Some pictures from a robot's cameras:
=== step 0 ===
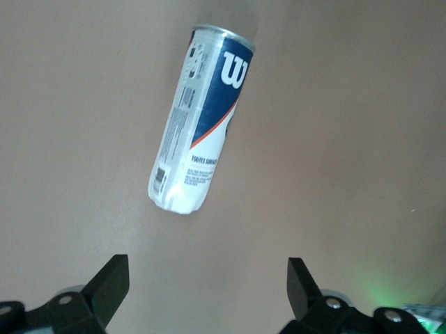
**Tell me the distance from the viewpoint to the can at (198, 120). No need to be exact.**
The estimated depth of the can at (198, 120) from the camera is 298 millimeters.

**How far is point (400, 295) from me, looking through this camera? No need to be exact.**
The distance from the camera to point (400, 295) comes out to 532 millimeters.

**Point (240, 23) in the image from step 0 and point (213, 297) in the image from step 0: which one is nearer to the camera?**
Point (240, 23) in the image from step 0 and point (213, 297) in the image from step 0 differ in depth, and the closer of them is point (240, 23) in the image from step 0.

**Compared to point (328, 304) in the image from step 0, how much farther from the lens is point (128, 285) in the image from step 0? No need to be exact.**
The depth of point (128, 285) in the image from step 0 exceeds that of point (328, 304) in the image from step 0 by 46 millimeters.

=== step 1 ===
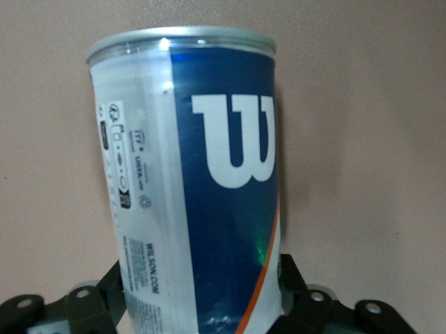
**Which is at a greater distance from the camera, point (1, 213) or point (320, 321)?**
Of the pair point (1, 213) and point (320, 321), the one farther out is point (1, 213).

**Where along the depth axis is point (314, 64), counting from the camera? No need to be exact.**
The camera sees point (314, 64) at a depth of 147 millimeters.

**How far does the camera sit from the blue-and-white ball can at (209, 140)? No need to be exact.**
From the lens, the blue-and-white ball can at (209, 140) is about 88 millimeters away.

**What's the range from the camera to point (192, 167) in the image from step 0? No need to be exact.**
The range from the camera to point (192, 167) in the image from step 0 is 311 millimeters.

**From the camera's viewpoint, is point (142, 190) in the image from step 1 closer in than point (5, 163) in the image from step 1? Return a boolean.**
true

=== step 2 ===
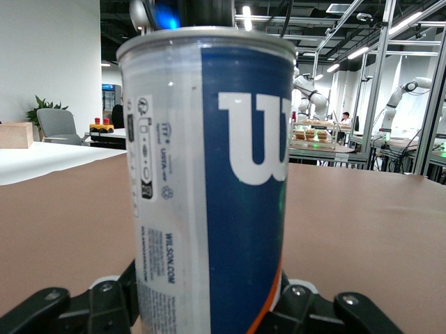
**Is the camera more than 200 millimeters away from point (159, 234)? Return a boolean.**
false

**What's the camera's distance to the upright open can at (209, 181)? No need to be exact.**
The camera is separated from the upright open can at (209, 181) by 89 millimeters.

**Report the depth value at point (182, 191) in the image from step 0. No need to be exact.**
The estimated depth of point (182, 191) in the image from step 0 from the camera is 316 millimeters.

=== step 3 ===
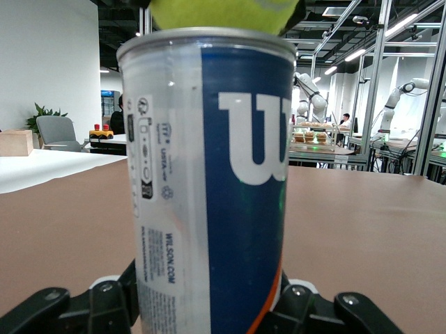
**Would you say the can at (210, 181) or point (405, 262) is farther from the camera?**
Depth comparison of the can at (210, 181) and point (405, 262): the farther is point (405, 262).

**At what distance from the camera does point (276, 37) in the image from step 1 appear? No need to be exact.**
The z-distance from the camera to point (276, 37) in the image from step 1 is 145 millimeters.

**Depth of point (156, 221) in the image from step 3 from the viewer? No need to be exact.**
Seen from the camera, point (156, 221) in the image from step 3 lies at a depth of 94 millimeters.

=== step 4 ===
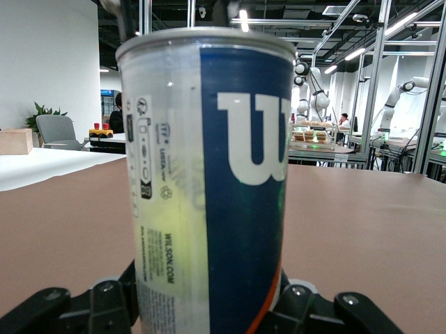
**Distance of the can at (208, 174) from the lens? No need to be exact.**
The can at (208, 174) lies at roughly 88 millimeters from the camera.

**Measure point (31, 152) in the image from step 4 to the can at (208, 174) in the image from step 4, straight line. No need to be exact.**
Straight-line distance, point (31, 152) in the image from step 4 to the can at (208, 174) in the image from step 4: 1381 millimeters.

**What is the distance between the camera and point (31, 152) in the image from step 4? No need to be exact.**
Looking through the camera, point (31, 152) in the image from step 4 is about 1176 millimeters away.

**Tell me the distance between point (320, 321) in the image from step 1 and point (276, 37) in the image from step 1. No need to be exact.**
Going straight from point (320, 321) in the image from step 1 to point (276, 37) in the image from step 1 covers 135 millimeters.

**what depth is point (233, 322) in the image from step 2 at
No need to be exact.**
The distance from the camera to point (233, 322) in the image from step 2 is 98 millimeters.

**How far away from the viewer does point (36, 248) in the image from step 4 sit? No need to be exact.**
Point (36, 248) in the image from step 4 is at a depth of 364 millimeters.

